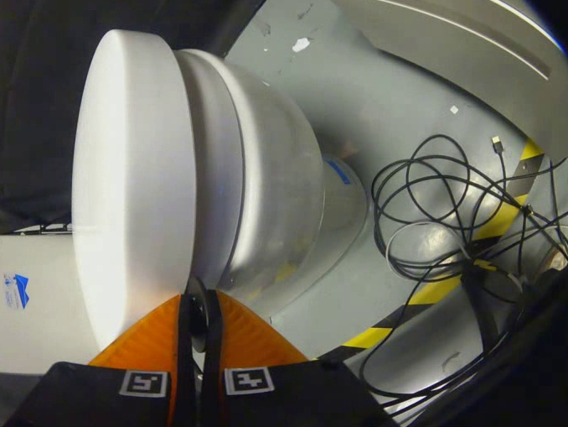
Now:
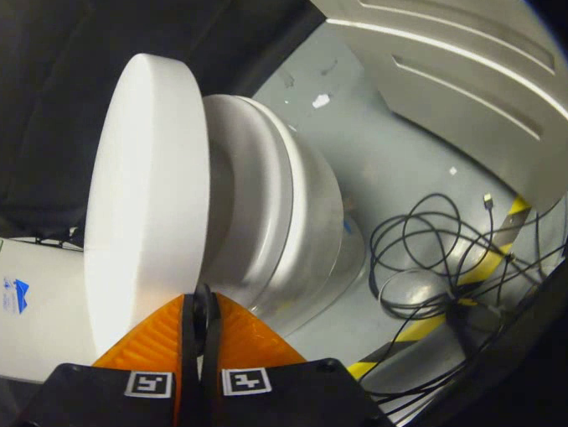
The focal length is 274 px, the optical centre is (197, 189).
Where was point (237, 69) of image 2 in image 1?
[210, 25]
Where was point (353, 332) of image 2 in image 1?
[364, 293]
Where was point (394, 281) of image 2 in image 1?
[401, 235]
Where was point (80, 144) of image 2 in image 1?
[63, 126]
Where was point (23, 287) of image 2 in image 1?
[22, 281]
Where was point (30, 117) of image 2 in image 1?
[7, 111]
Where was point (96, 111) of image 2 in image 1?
[71, 91]
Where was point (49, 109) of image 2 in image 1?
[23, 98]
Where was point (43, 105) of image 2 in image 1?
[16, 96]
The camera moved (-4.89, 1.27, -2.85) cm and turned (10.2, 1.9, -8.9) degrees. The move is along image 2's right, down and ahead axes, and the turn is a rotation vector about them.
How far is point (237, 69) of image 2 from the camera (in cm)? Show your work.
In image 1: (210, 25)
Lens distortion: too large to triangulate
Estimated depth ≈ 91.8 cm
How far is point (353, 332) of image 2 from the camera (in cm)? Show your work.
In image 1: (364, 293)
Lens distortion: too large to triangulate
Estimated depth ≈ 40.7 cm
